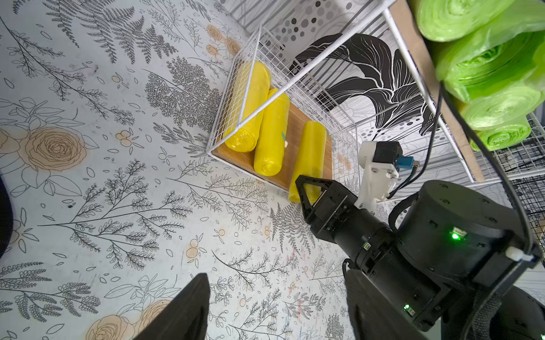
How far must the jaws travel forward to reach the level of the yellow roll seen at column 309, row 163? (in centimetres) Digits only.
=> 24.0
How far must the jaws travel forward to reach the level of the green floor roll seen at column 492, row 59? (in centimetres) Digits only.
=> 8.1
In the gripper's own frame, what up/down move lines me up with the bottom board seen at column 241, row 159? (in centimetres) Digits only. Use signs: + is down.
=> 3.1
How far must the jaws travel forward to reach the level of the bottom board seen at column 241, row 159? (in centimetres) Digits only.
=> 20.9
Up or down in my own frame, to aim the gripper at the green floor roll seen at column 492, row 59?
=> up
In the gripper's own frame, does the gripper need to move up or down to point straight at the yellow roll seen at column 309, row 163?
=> down
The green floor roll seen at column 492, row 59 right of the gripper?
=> Yes.
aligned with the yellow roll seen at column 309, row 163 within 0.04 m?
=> No.
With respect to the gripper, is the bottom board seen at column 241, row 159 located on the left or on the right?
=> left
